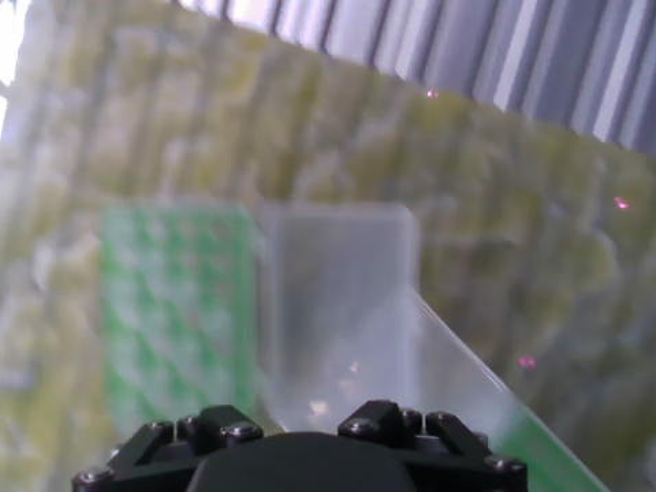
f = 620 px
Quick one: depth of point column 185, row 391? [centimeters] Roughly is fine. ~47 cm
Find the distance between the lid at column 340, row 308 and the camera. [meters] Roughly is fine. ~0.45 m
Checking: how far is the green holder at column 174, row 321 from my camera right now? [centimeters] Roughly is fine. ~47 cm
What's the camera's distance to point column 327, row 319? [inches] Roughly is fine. ~18 in
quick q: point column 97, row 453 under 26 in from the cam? Yes
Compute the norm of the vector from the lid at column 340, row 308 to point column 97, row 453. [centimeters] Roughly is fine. ~23 cm
